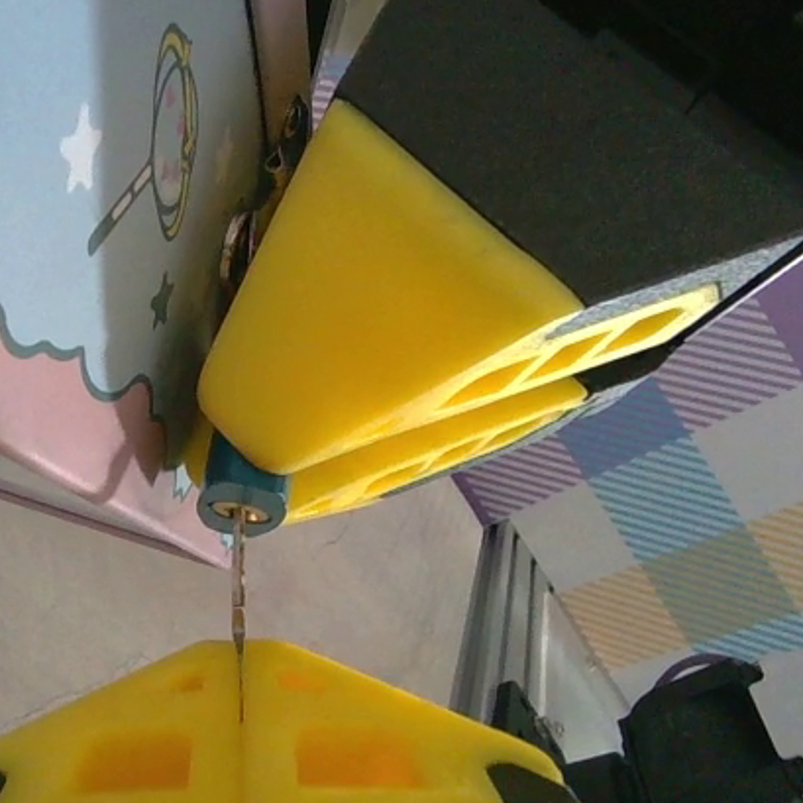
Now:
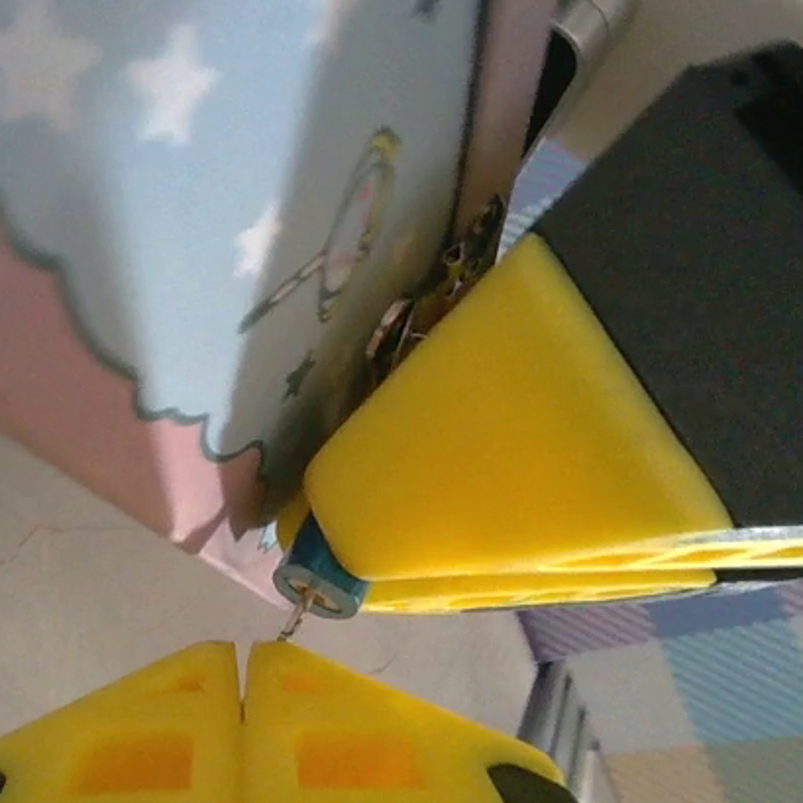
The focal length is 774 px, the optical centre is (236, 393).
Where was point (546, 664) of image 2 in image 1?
[493, 526]
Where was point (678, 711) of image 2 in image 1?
[614, 540]
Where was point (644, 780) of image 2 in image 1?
[597, 608]
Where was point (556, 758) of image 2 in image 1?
[514, 602]
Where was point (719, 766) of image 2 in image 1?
[656, 579]
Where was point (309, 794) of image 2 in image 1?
on the gripper
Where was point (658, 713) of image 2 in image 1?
[598, 546]
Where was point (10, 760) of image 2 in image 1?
on the gripper
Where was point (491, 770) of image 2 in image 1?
on the gripper
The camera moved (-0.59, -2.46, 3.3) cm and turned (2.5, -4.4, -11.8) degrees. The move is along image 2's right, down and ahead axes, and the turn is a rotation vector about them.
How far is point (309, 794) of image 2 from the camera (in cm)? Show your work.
In image 1: it moves with the camera, so can't triangulate
Depth ≈ 6.0 cm
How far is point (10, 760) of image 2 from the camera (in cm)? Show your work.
In image 1: it moves with the camera, so can't triangulate
Depth ≈ 6.5 cm
